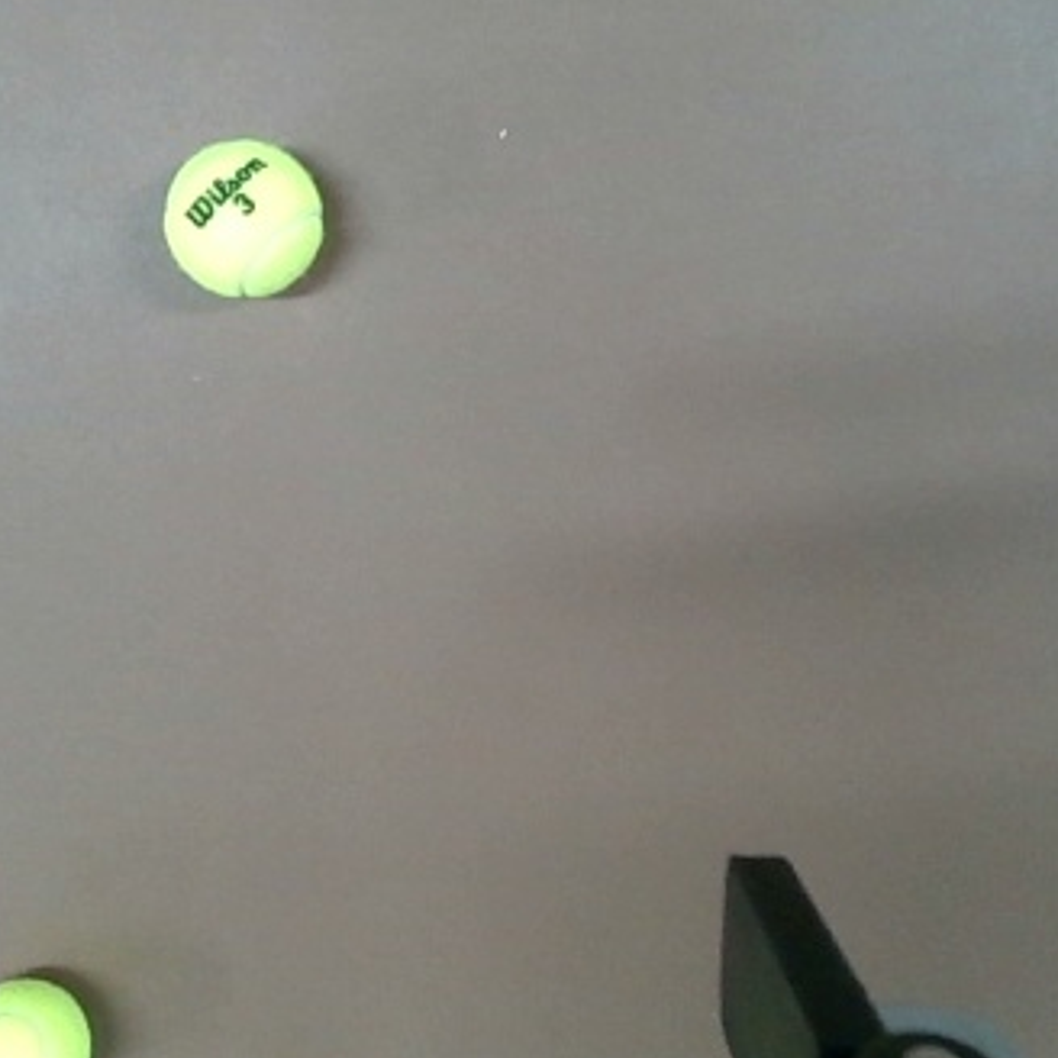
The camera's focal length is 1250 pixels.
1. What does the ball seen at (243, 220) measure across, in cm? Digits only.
6.6
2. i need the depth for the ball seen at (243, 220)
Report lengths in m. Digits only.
0.523
